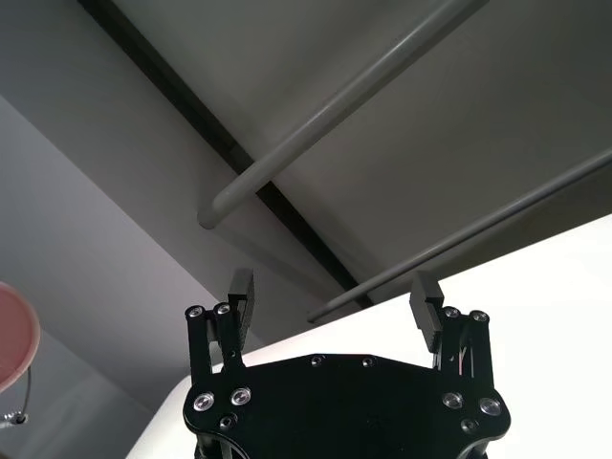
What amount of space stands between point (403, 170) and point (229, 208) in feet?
1.347

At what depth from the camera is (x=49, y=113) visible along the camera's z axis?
0.659m

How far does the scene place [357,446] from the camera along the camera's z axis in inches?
3.73

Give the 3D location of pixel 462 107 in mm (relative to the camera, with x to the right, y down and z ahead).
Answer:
(325, -266, 791)

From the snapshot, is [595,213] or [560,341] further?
[595,213]

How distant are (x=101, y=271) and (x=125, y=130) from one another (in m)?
0.297

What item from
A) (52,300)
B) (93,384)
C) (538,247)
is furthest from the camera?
(93,384)

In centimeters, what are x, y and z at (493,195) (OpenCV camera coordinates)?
(43.3, -8.9, 87.4)

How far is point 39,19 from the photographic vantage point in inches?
29.30

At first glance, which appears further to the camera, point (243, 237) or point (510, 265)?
point (243, 237)

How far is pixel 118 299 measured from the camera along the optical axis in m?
0.819

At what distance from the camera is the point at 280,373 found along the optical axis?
112 millimetres

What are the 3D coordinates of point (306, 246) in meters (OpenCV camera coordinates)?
(-0.005, 0.036, 1.084)

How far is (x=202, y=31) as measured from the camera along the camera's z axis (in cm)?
83.1

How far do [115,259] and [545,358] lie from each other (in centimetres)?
73.4

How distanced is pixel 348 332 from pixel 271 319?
332 mm

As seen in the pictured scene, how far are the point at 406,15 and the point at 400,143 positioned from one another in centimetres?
25.6

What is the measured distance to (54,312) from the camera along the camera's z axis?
0.912 meters

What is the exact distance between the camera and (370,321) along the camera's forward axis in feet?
1.667

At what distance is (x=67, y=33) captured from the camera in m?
0.781

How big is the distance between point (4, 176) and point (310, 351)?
2.157 feet

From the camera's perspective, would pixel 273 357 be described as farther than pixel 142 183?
No

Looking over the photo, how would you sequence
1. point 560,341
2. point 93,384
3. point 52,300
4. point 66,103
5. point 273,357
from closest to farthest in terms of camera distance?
point 560,341 → point 273,357 → point 66,103 → point 52,300 → point 93,384
